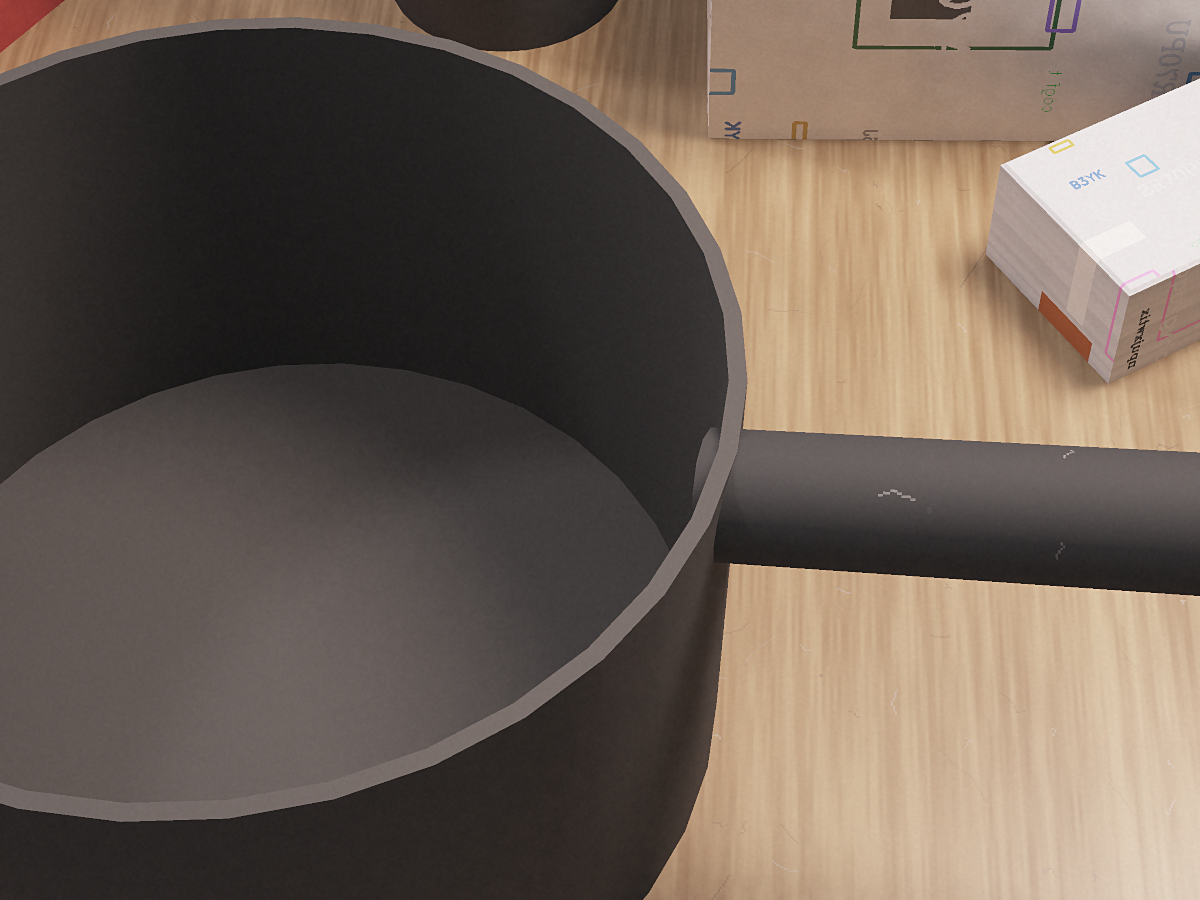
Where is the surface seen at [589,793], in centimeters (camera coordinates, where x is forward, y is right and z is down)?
(36.1, -0.2, 5.4)

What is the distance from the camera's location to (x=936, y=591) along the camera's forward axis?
45.7cm

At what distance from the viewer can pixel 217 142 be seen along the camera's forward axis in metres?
0.442

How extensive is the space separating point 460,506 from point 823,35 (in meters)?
0.139

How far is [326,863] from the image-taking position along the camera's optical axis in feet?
1.094

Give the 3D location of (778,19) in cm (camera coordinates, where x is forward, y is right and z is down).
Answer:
(51.0, 4.0, -9.6)

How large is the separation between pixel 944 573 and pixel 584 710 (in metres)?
0.060

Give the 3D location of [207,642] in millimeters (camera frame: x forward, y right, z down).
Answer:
(446, -77, 38)

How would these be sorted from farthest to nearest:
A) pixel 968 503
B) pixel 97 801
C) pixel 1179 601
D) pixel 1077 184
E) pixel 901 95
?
1. pixel 901 95
2. pixel 1077 184
3. pixel 1179 601
4. pixel 968 503
5. pixel 97 801

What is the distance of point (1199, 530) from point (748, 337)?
0.586ft

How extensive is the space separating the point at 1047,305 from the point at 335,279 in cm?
15.4

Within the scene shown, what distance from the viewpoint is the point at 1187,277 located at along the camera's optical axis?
47.5cm

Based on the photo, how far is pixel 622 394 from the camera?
0.450 meters

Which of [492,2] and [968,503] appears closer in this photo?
[968,503]

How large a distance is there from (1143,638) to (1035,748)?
0.035m

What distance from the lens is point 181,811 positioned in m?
0.319

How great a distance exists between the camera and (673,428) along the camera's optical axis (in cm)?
43.2

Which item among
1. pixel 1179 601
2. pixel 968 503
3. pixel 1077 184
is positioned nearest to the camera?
pixel 968 503

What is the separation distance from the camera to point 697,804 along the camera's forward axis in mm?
427

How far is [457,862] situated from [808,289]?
7.89 inches

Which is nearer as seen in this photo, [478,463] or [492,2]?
[478,463]

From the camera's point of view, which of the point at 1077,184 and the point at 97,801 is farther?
the point at 1077,184

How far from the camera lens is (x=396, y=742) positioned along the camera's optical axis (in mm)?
431
